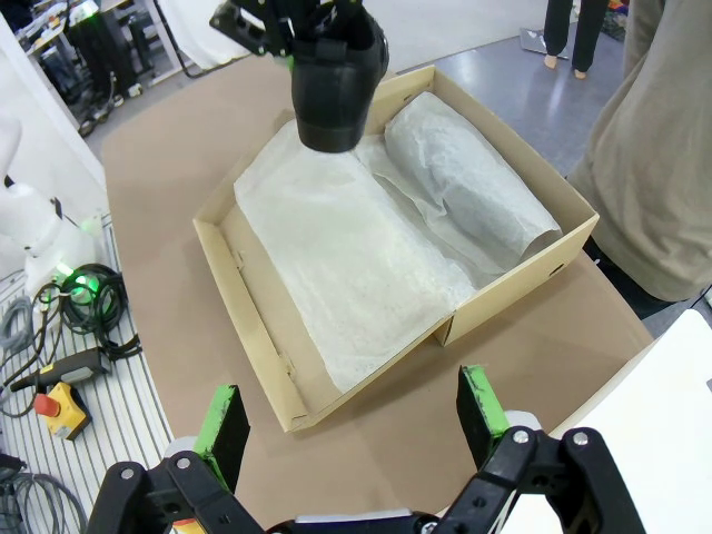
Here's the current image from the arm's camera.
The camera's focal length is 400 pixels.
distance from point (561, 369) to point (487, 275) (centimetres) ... 15.3
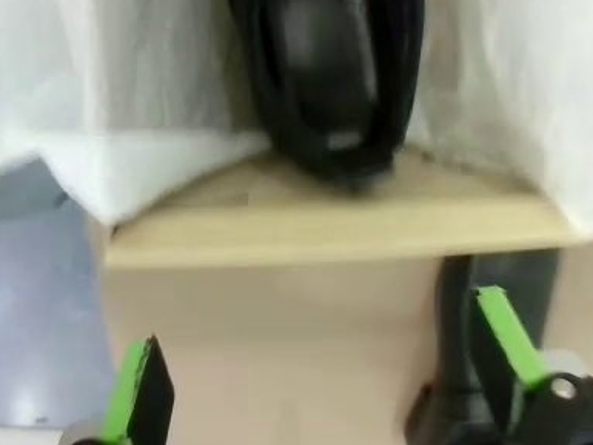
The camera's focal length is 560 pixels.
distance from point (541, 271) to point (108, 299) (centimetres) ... 28.3
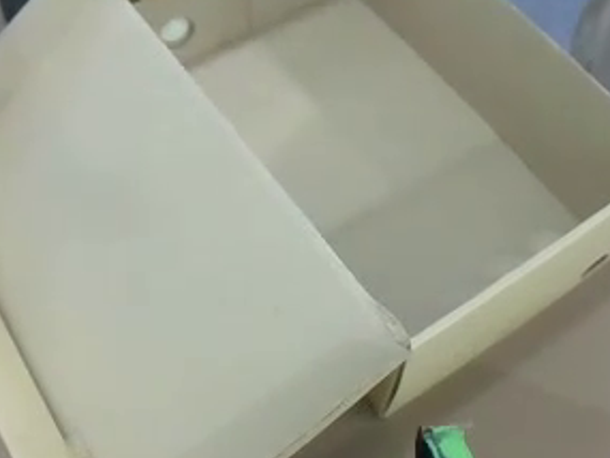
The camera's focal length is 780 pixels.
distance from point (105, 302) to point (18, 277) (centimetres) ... 8.8
